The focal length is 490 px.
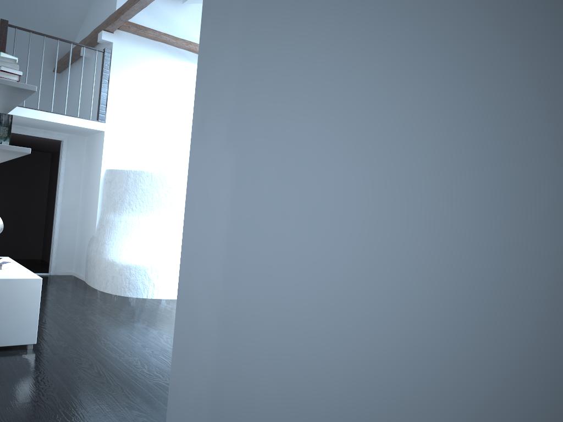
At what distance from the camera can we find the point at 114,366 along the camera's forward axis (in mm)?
3243

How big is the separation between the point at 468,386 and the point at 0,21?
277 inches

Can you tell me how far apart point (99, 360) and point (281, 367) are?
10.2ft

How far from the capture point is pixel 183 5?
740 cm

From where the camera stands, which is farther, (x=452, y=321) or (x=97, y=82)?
(x=97, y=82)

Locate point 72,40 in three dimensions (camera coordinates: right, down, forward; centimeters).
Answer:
(-361, -295, 843)

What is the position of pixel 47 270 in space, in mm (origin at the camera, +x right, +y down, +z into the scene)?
(-3709, 937, 7730)

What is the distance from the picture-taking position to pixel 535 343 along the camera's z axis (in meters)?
0.38

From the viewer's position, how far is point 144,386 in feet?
9.58

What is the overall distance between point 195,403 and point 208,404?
0.04 metres

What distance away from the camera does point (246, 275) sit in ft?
2.29

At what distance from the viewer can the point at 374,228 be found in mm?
516

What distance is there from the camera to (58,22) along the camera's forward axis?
8030 millimetres

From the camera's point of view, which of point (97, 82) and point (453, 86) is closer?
point (453, 86)

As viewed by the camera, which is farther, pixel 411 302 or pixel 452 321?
pixel 411 302

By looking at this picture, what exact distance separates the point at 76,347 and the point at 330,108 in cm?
360

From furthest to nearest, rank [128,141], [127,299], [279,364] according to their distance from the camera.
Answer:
[128,141]
[127,299]
[279,364]

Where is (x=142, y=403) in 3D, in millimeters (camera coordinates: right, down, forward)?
(-759, 1051, 2667)

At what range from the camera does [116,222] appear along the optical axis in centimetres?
645

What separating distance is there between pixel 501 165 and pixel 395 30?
0.20m

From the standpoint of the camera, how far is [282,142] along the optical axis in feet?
2.15

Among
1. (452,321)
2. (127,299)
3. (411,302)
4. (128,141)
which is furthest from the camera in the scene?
(128,141)

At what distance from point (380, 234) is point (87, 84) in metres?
8.05
